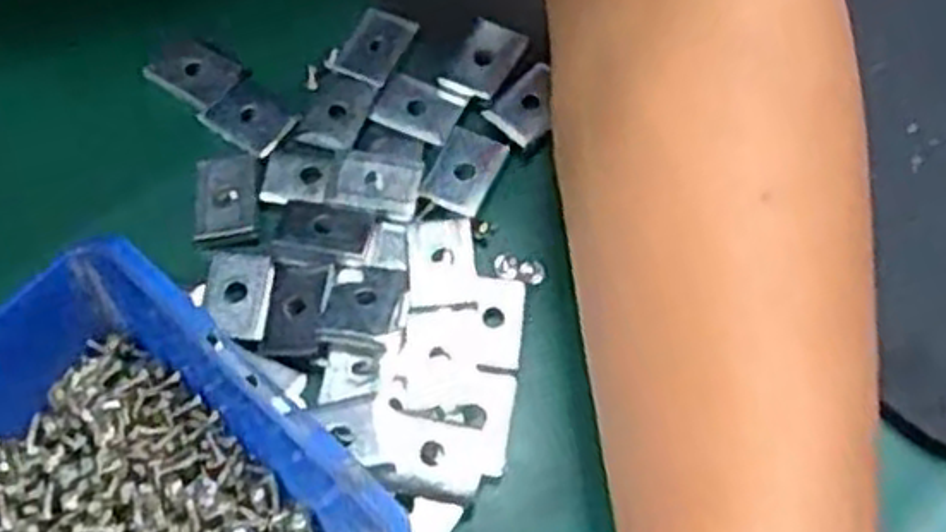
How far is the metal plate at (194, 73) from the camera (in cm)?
36.8
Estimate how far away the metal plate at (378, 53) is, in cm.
37.3
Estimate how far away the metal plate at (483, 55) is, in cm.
36.5
